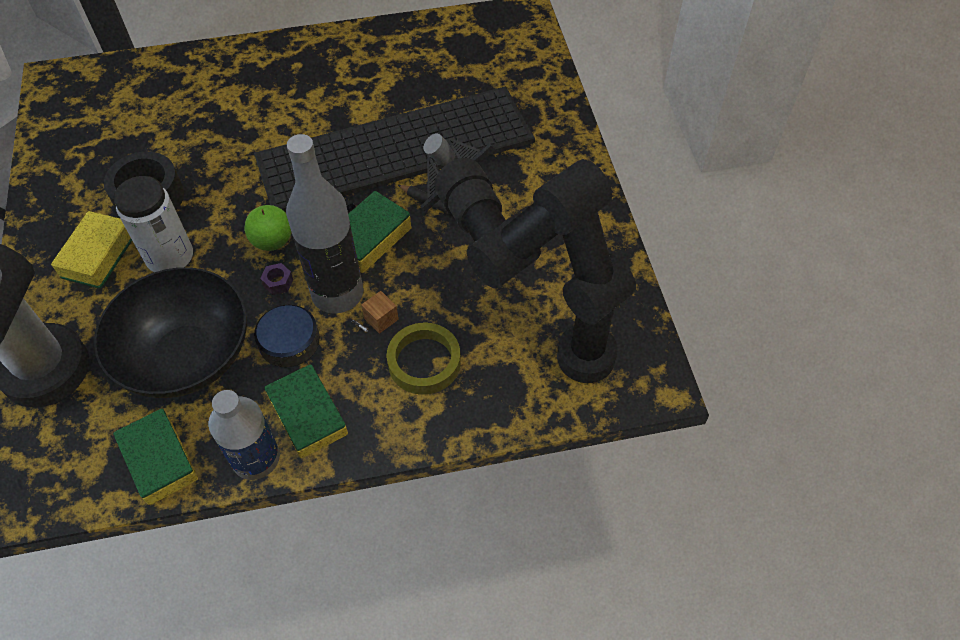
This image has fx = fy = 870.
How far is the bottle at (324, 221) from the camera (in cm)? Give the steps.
True size ≈ 7.1 cm
Endpoints: (292, 231), (347, 215)
Apparent size = √((347 − 292)² + (231 − 215)²) = 57 px
Depth = focal length × true size / apparent size = 870 × 7.1 / 57 = 108.4 cm
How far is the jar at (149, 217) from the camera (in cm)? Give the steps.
True size ≈ 14.0 cm
Endpoints: (130, 178), (174, 267)
Apparent size = √((174 − 130)² + (267 − 178)²) = 99 px
Depth = focal length × true size / apparent size = 870 × 14.0 / 99 = 123.0 cm
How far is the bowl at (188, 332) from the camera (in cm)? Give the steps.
True size ≈ 19.4 cm
Endpoints: (95, 332), (245, 332)
Apparent size = 245 − 95 = 150 px
Depth = focal length × true size / apparent size = 870 × 19.4 / 150 = 112.5 cm
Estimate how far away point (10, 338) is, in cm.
106.3
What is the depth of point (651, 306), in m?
1.240
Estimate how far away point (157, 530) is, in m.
1.741
